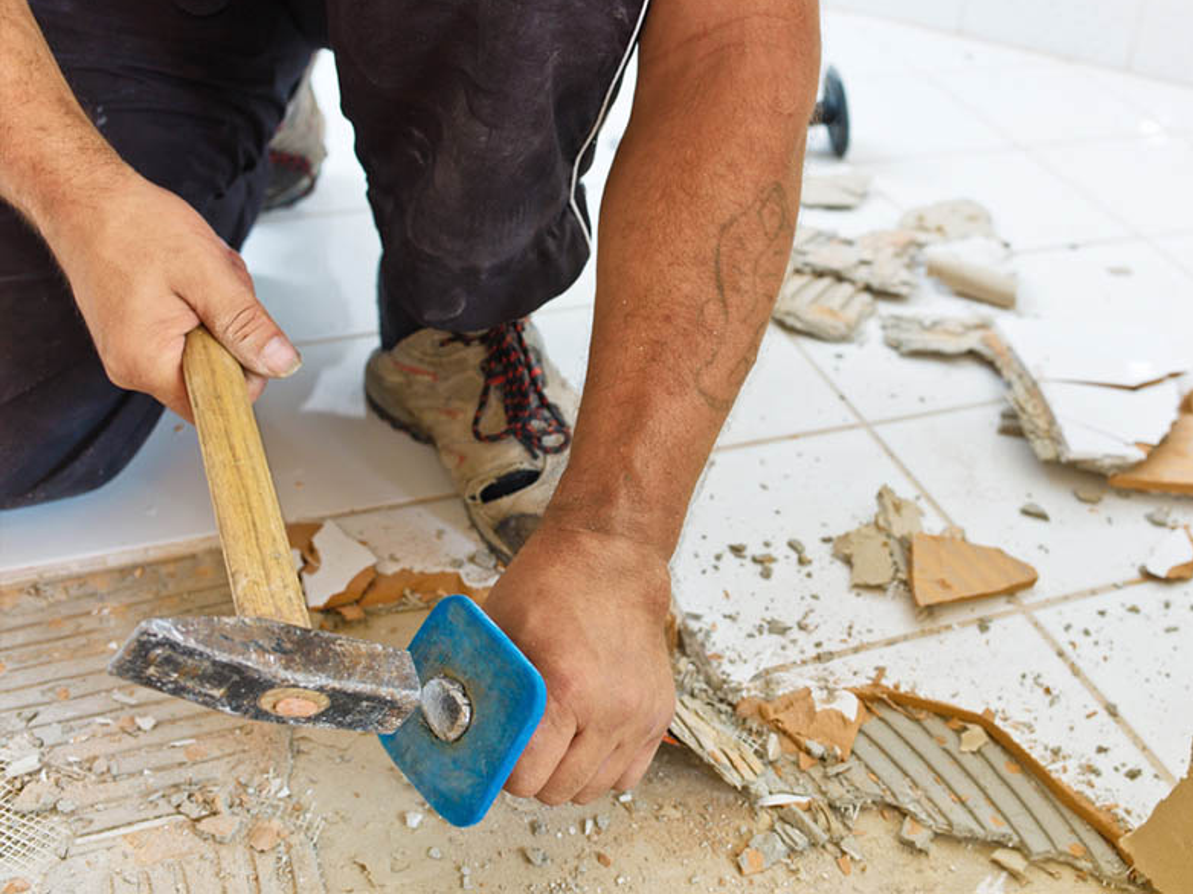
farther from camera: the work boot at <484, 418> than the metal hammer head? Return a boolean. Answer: true
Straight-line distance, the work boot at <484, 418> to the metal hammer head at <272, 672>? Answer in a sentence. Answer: The Euclidean distance from the work boot at <484, 418> to the metal hammer head at <272, 672> measures 397 millimetres.
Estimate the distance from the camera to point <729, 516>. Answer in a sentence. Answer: Relative to the camera, point <729, 516> sits at a depth of 1168 millimetres.
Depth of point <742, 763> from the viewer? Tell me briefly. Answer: Point <742, 763> lies at roughly 988 millimetres from the camera.
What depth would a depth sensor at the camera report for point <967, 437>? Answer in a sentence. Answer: From the viewpoint of this photo, point <967, 437> is 1265 millimetres away.
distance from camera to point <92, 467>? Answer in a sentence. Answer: In this image, the depth of point <92, 467> is roughly 1124 millimetres.
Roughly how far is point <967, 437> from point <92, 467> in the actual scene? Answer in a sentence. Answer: Measured in 3D, the distance from point <967, 437> to point <92, 467> is 614 millimetres.
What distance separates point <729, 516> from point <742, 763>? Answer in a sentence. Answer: The vector from point <729, 516> to point <742, 763> has a length of 225 millimetres.
